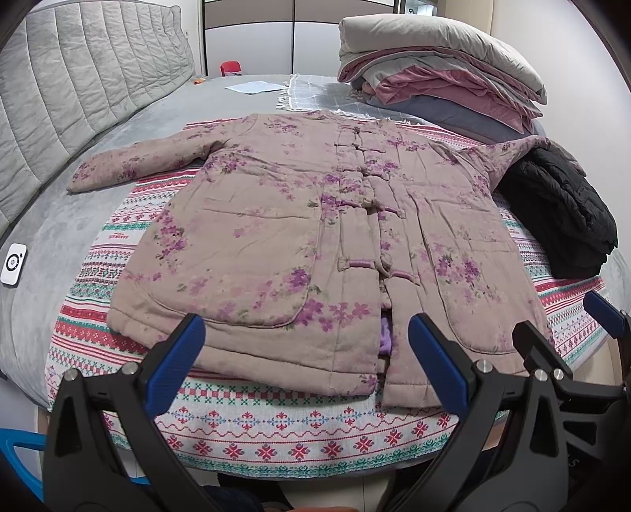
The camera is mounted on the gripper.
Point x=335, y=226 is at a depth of 30.4 centimetres.
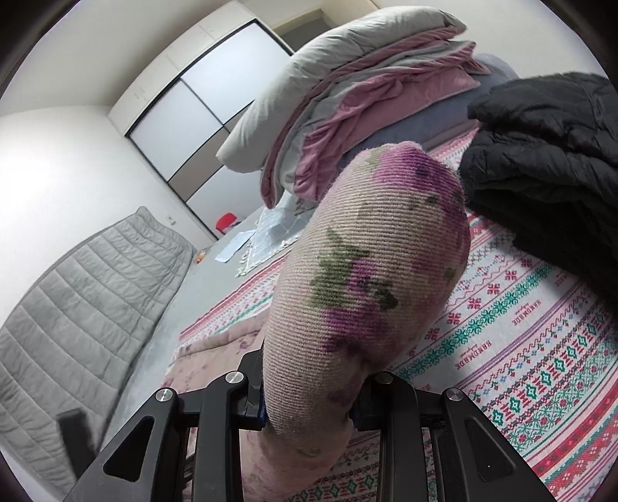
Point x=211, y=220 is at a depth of 212.7 centimetres.
